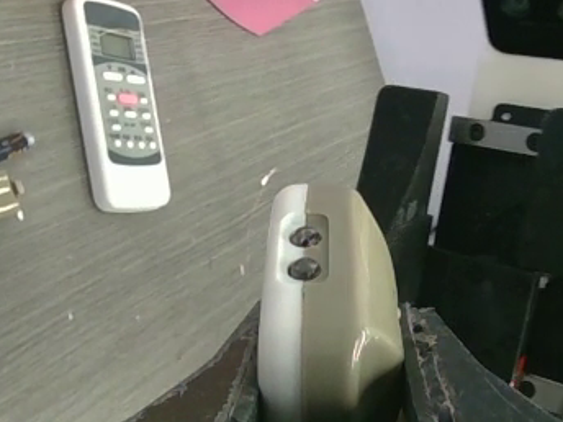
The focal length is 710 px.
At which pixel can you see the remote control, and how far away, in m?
(321, 305), 0.103 m

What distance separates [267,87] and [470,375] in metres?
0.540

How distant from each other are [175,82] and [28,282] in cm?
19.3

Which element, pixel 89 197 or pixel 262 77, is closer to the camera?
pixel 89 197

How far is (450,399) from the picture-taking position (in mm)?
88

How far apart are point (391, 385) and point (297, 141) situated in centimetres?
54.2

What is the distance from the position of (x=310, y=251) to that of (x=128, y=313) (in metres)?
0.352

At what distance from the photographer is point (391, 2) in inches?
32.22

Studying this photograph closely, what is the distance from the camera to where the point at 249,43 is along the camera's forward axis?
1.993ft

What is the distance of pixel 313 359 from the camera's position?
0.098 metres

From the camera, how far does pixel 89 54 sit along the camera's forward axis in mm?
439

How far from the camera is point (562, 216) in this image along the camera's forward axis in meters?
0.204

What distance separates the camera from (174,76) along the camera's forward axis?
1.714 feet

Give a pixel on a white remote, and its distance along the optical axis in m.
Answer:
(115,100), 0.447 m

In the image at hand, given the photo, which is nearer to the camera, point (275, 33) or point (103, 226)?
point (103, 226)

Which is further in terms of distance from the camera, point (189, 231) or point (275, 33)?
point (275, 33)

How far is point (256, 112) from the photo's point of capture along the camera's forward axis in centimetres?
59.7

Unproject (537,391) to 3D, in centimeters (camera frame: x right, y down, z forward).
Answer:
(8.0, 5.7, 21.3)

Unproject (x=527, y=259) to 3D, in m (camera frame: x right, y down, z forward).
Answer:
(0.076, 0.015, 0.209)
